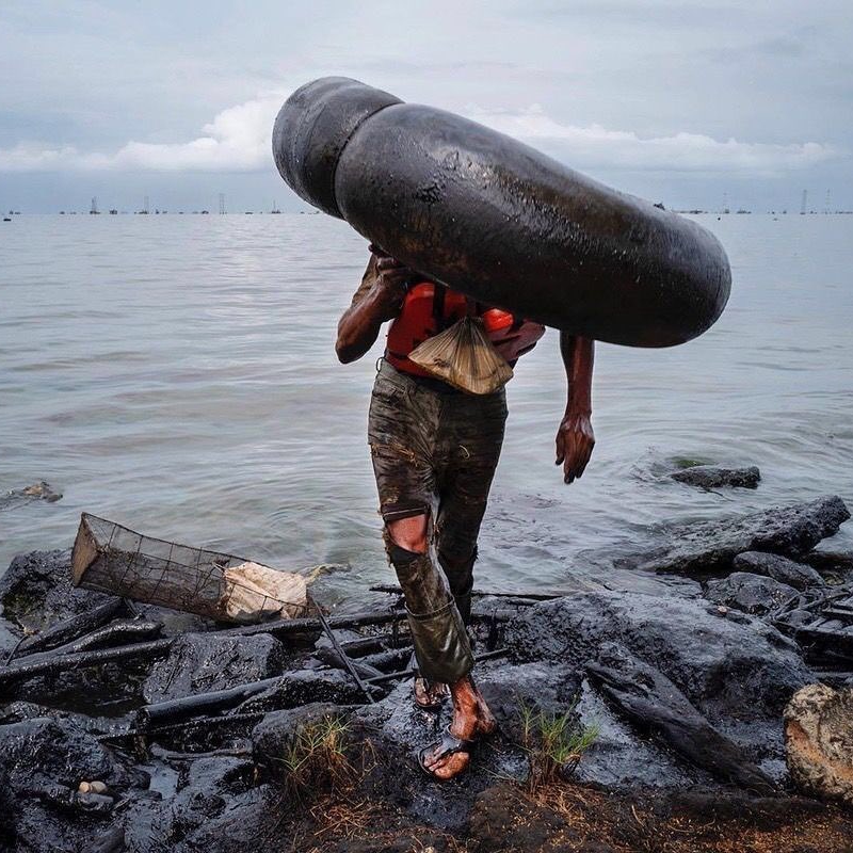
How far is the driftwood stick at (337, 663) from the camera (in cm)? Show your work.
Edges: (316, 650), (375, 677)
True size ≈ 34.6 cm
Apparent size = √((375 - 316)² + (677 - 650)²) = 65 px
Focal length ≈ 950 px
Distance from the camera = focal length · true size / apparent size = 950 · 34.6 / 65 = 505.7 cm
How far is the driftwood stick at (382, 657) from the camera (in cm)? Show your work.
Edges: (357, 661), (413, 651)
True size ≈ 30.9 cm
Apparent size = √((413 - 357)² + (661 - 651)²) = 57 px
Distance from the camera = focal length · true size / apparent size = 950 · 30.9 / 57 = 515.0 cm
